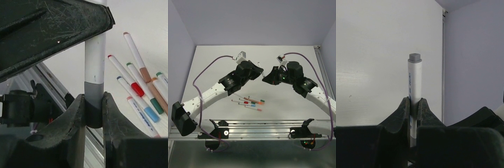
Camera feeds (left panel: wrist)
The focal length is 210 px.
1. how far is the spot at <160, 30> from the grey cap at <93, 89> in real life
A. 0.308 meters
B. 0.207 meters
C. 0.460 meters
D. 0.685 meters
A. 0.308 meters
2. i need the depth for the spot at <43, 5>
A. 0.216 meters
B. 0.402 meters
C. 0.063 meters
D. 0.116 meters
D. 0.116 meters
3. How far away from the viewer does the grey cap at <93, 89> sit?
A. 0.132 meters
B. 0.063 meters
A. 0.132 meters
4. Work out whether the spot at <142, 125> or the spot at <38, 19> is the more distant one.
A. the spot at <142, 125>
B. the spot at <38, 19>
A. the spot at <142, 125>
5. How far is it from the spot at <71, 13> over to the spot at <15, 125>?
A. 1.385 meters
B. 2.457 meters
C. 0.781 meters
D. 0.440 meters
D. 0.440 meters
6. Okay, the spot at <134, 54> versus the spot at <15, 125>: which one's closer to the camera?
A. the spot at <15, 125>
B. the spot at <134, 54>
B. the spot at <134, 54>
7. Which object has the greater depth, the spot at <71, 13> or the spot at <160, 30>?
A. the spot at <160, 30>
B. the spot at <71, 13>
A. the spot at <160, 30>
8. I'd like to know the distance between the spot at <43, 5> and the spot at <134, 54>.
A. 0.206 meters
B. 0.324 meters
B. 0.324 meters
